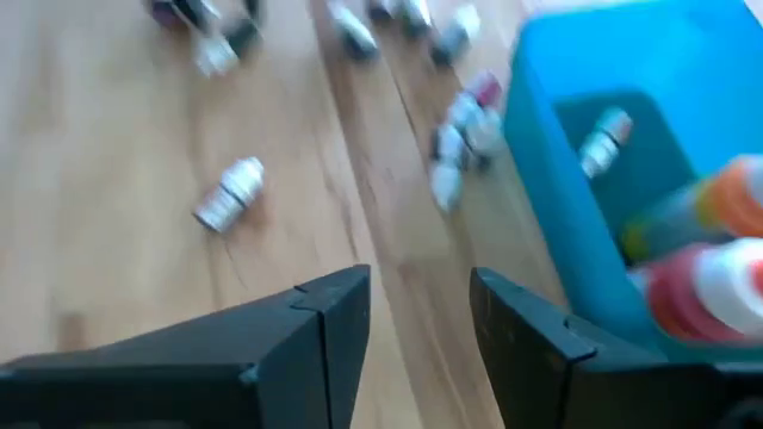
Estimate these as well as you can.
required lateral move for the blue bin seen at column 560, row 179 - Right
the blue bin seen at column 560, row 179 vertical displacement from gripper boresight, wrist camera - Up: 5 millimetres
